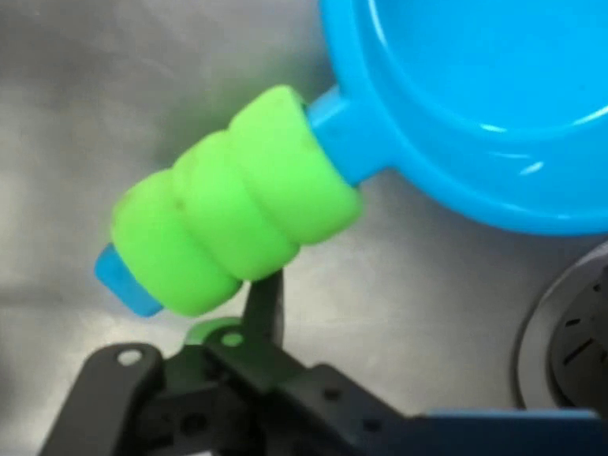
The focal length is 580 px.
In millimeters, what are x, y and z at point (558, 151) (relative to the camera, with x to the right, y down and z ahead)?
(65, -20, 143)

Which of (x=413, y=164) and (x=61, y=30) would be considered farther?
(x=61, y=30)

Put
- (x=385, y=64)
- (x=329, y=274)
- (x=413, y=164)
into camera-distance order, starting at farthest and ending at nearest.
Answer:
(x=329, y=274) → (x=385, y=64) → (x=413, y=164)

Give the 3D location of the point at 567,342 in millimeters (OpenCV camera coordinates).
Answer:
(92, 40, 198)

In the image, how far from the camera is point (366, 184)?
0.567 ft

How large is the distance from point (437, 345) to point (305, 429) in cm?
12.1

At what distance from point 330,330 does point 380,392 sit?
34mm

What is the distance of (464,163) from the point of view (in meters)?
0.133

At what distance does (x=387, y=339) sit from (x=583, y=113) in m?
0.097

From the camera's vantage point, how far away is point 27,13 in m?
0.153

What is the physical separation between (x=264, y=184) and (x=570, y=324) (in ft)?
0.432

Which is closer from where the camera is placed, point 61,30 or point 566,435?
point 566,435

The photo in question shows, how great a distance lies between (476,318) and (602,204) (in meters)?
0.081

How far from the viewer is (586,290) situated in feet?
0.618

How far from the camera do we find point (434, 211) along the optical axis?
17.6 cm

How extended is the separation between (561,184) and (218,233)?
79 mm

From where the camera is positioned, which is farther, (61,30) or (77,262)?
(77,262)

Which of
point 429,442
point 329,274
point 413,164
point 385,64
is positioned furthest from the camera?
point 329,274

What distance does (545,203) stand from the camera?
124mm

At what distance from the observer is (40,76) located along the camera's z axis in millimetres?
161

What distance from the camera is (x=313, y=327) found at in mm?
198

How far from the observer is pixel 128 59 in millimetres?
158

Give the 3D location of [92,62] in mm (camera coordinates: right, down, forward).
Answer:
(-57, -45, 159)
